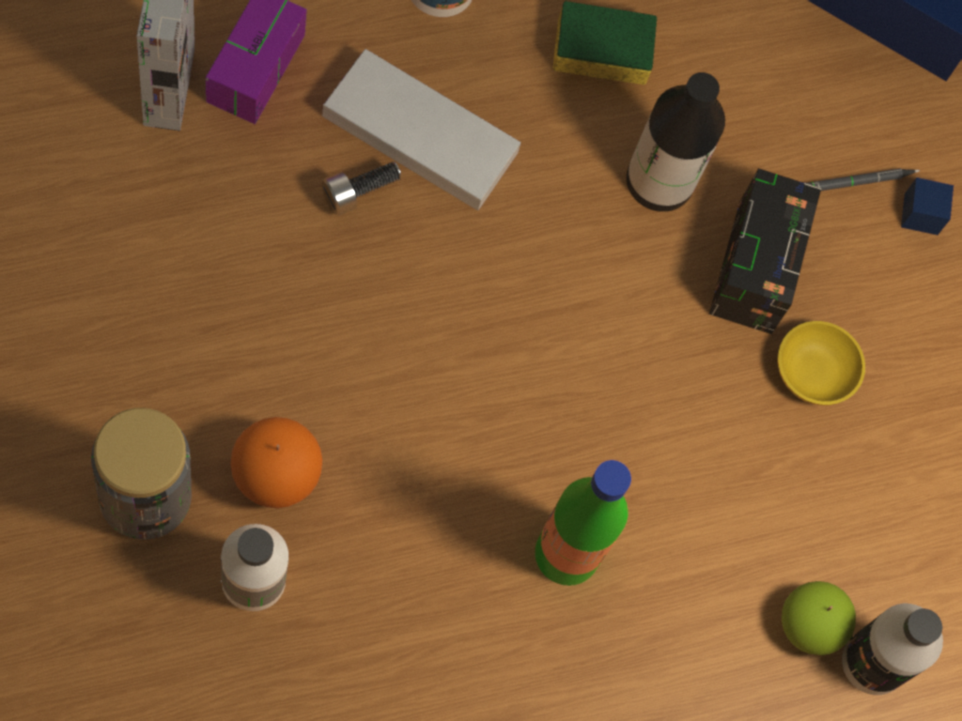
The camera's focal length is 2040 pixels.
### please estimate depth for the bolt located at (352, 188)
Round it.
About 1.9 meters from the camera.

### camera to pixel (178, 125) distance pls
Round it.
Depth: 1.9 meters.

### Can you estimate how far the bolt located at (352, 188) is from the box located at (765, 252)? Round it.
That's roughly 0.4 meters.

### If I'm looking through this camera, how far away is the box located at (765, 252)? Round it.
Roughly 1.9 meters from the viewpoint.

